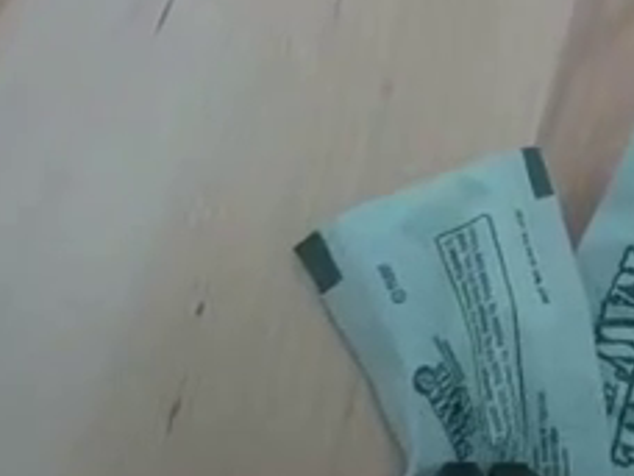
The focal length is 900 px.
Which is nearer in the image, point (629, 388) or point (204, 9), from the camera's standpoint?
point (629, 388)

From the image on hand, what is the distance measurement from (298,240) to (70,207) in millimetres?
30

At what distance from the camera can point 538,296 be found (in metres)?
0.111

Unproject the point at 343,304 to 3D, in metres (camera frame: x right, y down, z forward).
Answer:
(0.003, 0.009, 0.113)

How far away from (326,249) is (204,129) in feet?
0.079

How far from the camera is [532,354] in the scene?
0.109 metres

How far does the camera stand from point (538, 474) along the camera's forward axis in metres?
0.105

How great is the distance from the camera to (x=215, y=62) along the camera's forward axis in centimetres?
12.7

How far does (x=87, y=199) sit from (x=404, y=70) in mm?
46

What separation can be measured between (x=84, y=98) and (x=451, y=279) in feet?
0.179

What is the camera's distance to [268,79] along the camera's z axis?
126 mm

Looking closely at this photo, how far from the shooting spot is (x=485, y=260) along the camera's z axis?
112mm

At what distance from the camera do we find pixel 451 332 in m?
0.111

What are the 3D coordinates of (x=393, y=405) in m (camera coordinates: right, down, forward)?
(0.010, 0.021, 0.110)

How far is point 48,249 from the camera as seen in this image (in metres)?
0.119

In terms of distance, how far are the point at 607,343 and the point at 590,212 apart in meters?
0.019

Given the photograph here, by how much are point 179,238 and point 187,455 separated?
0.028 metres

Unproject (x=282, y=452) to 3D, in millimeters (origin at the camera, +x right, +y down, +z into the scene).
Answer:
(-4, 27, 111)

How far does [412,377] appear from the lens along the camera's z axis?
0.110 m
